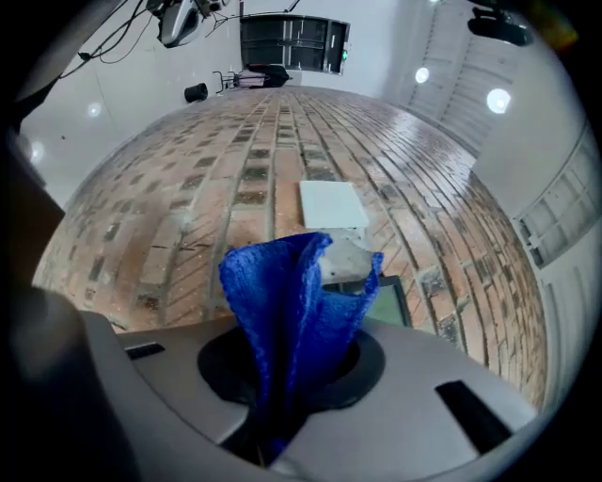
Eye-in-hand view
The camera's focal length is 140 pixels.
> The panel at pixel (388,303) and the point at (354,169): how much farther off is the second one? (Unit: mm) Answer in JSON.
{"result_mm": 146}
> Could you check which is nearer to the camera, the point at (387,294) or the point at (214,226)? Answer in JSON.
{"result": "point at (387,294)"}
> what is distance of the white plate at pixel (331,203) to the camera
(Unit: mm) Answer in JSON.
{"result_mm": 193}
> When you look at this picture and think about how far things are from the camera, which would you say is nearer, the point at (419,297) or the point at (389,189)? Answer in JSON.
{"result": "point at (419,297)"}
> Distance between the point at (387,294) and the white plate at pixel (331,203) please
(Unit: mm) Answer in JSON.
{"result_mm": 132}
